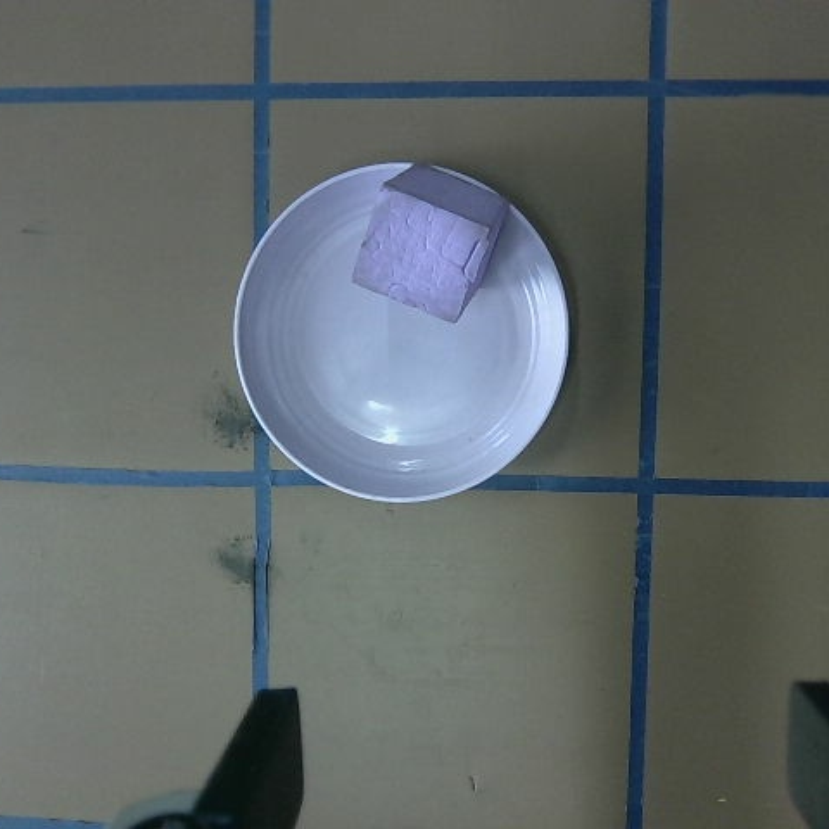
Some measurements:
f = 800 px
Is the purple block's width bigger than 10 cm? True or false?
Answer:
false
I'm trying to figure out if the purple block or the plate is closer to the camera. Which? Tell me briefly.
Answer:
The closer one is the purple block.
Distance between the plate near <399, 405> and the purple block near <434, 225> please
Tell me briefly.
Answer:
roughly 11.9 cm
